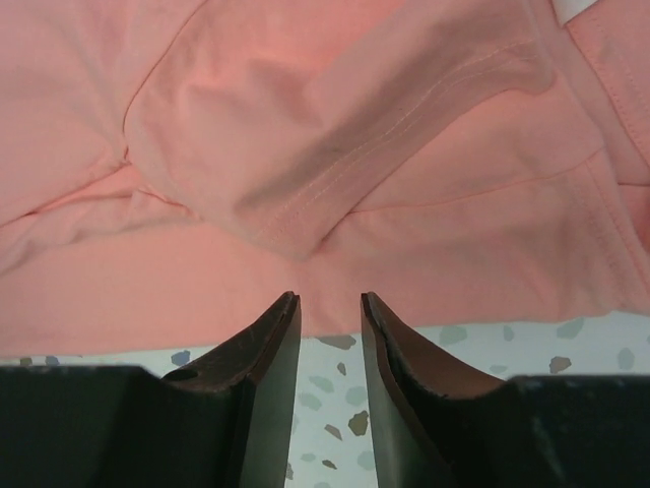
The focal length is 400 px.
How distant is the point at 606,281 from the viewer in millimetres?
159

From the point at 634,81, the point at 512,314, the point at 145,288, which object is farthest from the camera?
the point at 145,288

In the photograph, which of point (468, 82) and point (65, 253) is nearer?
point (468, 82)

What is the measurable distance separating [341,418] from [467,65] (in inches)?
8.09

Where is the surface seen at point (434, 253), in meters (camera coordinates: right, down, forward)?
(0.049, 0.002, 0.196)

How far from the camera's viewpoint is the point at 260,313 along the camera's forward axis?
0.24 metres

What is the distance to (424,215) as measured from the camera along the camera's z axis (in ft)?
0.63

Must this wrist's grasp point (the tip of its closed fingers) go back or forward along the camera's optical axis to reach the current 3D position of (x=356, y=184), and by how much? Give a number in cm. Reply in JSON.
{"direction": "forward", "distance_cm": 4.9}

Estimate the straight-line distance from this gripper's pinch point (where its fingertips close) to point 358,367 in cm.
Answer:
9.9

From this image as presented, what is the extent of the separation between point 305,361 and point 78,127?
0.642 feet

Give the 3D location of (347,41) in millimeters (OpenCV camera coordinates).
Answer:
(7, -94, 179)

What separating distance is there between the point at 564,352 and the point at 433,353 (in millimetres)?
142

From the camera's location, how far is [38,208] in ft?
0.88

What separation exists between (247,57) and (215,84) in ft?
0.07

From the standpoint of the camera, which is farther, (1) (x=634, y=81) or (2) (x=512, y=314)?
(2) (x=512, y=314)

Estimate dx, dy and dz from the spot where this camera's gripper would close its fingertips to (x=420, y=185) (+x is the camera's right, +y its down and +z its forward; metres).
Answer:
(0.043, -0.048, 0.039)

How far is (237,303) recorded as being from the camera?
0.803 feet

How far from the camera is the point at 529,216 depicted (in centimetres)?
17.0

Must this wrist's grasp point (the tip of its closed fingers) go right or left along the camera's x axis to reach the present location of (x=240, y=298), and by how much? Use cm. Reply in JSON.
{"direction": "left", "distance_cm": 5.5}

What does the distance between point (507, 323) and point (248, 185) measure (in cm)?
14.7

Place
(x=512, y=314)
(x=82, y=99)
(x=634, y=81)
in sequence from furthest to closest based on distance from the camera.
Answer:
1. (x=82, y=99)
2. (x=512, y=314)
3. (x=634, y=81)

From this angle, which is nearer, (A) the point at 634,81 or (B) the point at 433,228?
(A) the point at 634,81

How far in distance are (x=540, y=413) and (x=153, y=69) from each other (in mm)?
240

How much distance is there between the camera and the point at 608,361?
0.614 ft

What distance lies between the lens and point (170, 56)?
20.7 cm

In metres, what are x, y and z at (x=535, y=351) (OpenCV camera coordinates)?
(0.101, 0.050, 0.197)

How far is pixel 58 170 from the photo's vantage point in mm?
249
